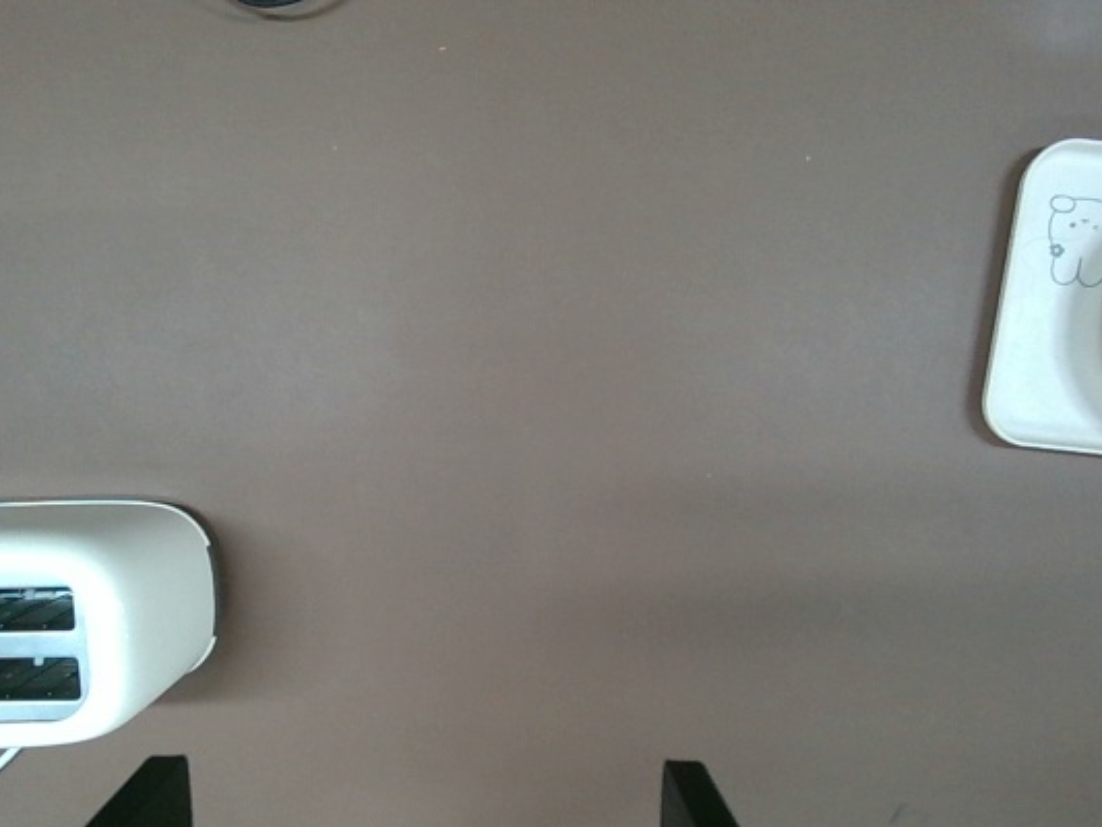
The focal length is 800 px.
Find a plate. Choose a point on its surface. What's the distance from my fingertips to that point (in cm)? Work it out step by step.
Where the fingertips would meet: at (425, 808), depth ≈ 16.4 cm
Plate: at (1059, 360), depth ≈ 59.4 cm
Forward = object depth - fingertip depth = 59.4 - 16.4 = 43.0 cm
Right of the fingertips ≈ 44.7 cm
Down from the fingertips ≈ -17.0 cm
Straight-line distance = √(forward² + right² + down²) = √(43.0² + 44.7² + (-17.0)²) = 64.3 cm
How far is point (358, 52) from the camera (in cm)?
57.4
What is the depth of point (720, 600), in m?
0.618
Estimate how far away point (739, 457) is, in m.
0.606
